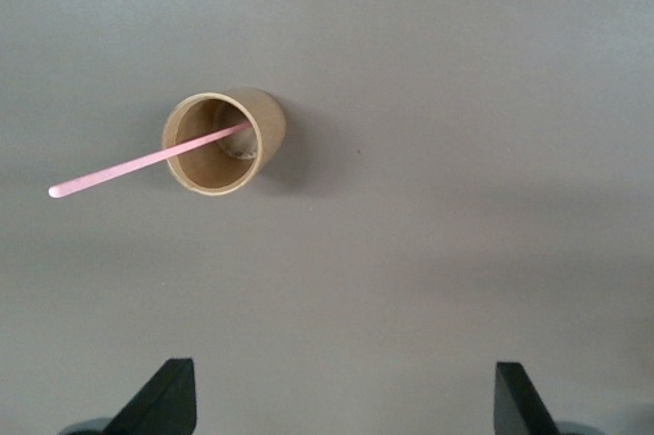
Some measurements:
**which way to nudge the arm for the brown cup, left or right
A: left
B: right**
A

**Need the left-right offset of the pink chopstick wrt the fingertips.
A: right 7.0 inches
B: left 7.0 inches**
B

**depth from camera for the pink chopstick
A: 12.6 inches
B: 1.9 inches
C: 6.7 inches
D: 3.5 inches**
A

